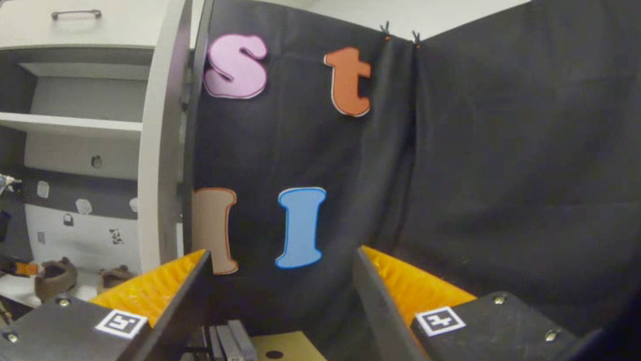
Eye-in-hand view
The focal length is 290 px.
Distance between pixel (405, 205) and pixel (226, 54) please
[m] 0.769
Now find how far pixel (73, 69) is from pixel (217, 147). [m] 0.453
I'd like the distance from the camera to pixel (405, 205). [m] 0.893
Work out how far pixel (214, 122) is from pixel (242, 38). [m] 0.302
Judge whether pixel (214, 122) lies more than 0.3 m away from the camera. Yes.
Please tell me whether pixel (367, 330) or pixel (242, 38) is farther from the camera. pixel (367, 330)
